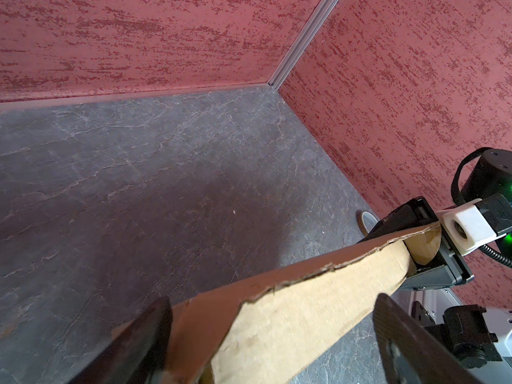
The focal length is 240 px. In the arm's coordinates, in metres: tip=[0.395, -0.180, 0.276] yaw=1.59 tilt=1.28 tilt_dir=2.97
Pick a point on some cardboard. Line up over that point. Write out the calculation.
Cardboard: pixel (254, 328)
Spot straight below the gripper: (228, 331)
Offset right in the picture ≈ 0.016 m
Offset up in the picture ≈ 0.003 m
Picture right, in the arm's axes = (cos(yaw), sin(yaw)) = (cos(1.59), sin(1.59)) = (-0.019, 1.000)
Picture up, in the arm's axes = (-sin(yaw), cos(yaw)) = (-1.000, -0.019)
Move = offset right · picture right + offset up · picture up = 0.016 · (-0.019, 1.000) + 0.003 · (-1.000, -0.019) = (-0.003, 0.016) m
Goal = tip + move = (0.395, -0.180) + (-0.003, 0.016) = (0.392, -0.164) m
Length of the move = √((-0.003)² + 0.016²) = 0.016 m
Lined up already (within 0.02 m)? 0.016 < 0.02, so yes
